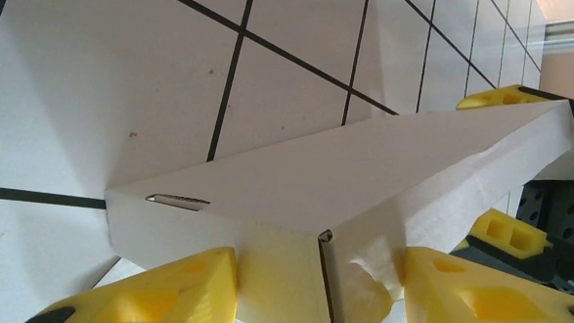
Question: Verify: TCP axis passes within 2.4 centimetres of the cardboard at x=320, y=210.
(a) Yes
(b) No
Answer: (a)

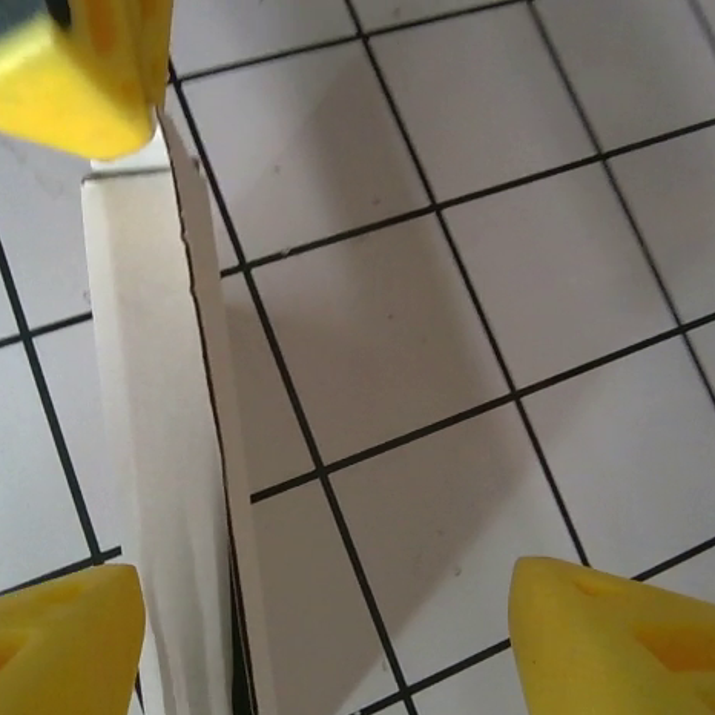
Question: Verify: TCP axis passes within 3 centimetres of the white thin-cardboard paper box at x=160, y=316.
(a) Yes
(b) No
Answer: (b)

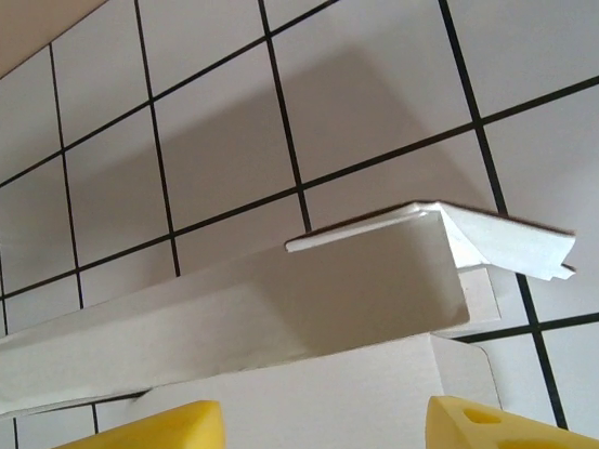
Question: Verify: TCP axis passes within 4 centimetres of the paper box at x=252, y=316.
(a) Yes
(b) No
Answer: (a)

